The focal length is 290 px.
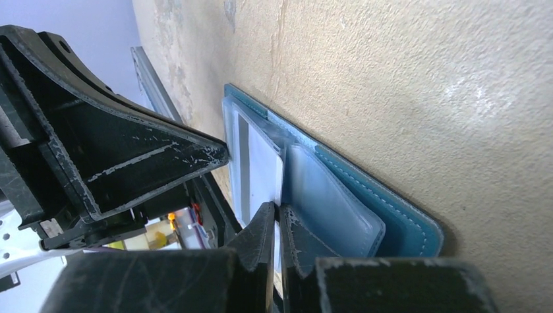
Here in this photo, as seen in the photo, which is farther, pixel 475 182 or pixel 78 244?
pixel 78 244

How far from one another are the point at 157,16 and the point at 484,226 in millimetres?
349

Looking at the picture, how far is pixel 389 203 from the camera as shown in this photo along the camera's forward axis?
9.4cm

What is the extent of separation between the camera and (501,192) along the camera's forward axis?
2.60 inches

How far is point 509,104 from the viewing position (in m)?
0.060

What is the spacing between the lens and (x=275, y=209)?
0.134m

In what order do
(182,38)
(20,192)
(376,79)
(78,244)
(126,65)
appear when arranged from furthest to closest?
(126,65), (78,244), (182,38), (20,192), (376,79)

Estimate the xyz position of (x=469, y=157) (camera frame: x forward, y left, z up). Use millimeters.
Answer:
(70, -48, 0)

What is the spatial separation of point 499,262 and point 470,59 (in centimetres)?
5.1

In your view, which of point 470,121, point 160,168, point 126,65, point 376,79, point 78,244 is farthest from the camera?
point 126,65

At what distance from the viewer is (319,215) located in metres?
0.125

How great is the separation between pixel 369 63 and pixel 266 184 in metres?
0.086

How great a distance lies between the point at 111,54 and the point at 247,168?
17.73 inches

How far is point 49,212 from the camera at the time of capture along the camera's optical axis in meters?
0.140

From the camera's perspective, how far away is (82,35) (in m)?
0.454

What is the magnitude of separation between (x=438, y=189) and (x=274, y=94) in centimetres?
9.0

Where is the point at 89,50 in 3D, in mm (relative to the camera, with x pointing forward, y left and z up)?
(474, 308, 174)

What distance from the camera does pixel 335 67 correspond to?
0.102 metres

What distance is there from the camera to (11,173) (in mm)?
131

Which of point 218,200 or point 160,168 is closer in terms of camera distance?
point 160,168

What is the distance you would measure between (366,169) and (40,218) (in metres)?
0.152

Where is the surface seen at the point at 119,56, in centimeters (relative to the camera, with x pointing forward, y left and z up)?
(50.2, 27.3, 17.4)

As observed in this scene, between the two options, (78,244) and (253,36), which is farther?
(78,244)
